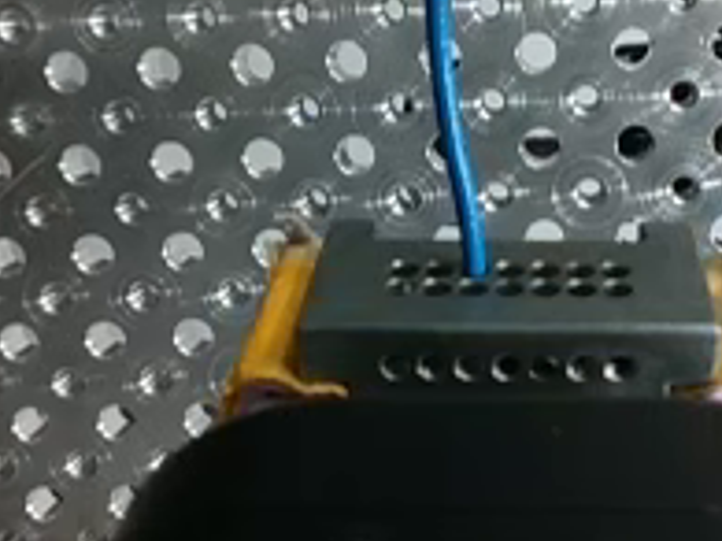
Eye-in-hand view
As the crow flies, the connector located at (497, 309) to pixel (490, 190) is one hundred twenty-three millimetres.
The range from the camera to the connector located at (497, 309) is one hundred sixteen millimetres.
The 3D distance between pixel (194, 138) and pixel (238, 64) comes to nineteen millimetres.
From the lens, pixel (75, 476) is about two hundred seventy-three millimetres away.
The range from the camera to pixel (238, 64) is two hundred thirty-nine millimetres.
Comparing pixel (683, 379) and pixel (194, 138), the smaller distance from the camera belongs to pixel (683, 379).
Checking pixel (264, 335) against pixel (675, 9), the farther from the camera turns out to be pixel (675, 9).
